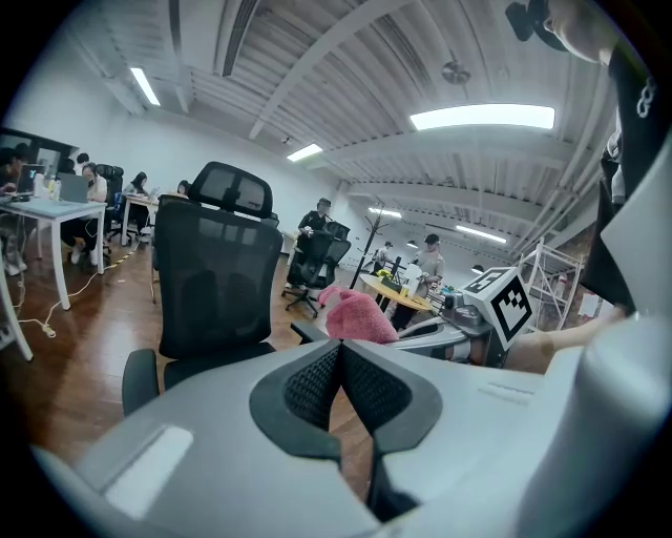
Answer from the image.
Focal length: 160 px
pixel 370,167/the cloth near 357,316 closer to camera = The cloth near 357,316
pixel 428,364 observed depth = 69mm
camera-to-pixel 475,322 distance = 136mm
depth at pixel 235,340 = 512mm
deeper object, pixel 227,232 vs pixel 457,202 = Pixel 457,202
